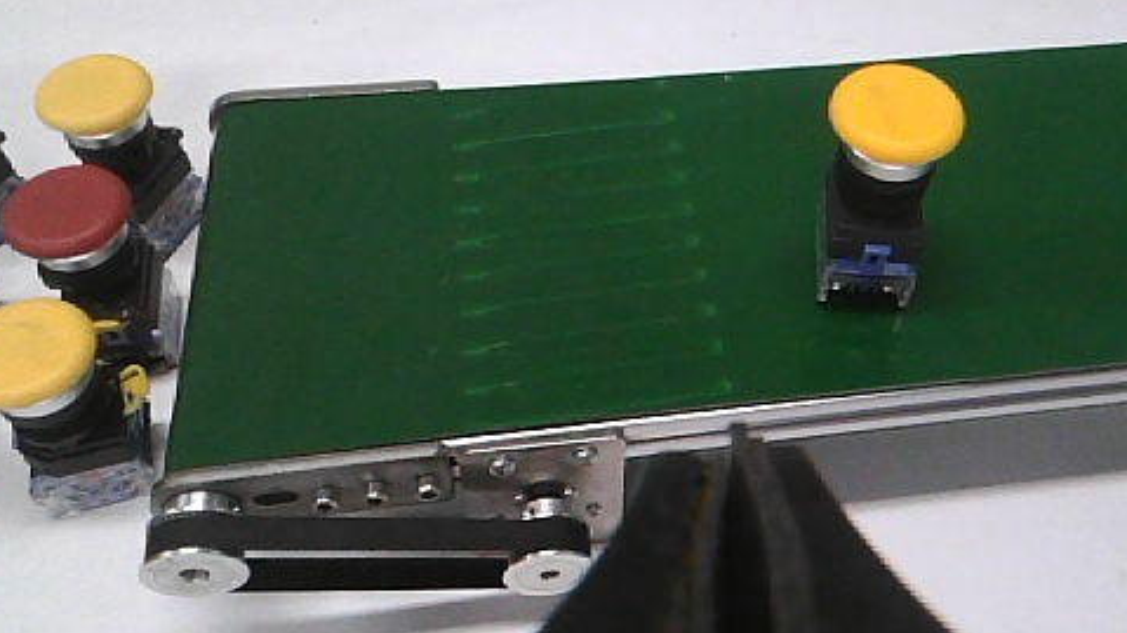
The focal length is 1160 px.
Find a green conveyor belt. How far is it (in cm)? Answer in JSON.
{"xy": [544, 255], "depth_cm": 38.5}
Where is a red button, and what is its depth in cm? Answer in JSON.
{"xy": [64, 212], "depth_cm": 37.4}
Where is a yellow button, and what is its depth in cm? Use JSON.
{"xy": [895, 111], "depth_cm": 33.0}
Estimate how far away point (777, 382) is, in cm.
35.9
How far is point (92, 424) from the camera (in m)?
0.363
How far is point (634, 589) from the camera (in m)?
0.084
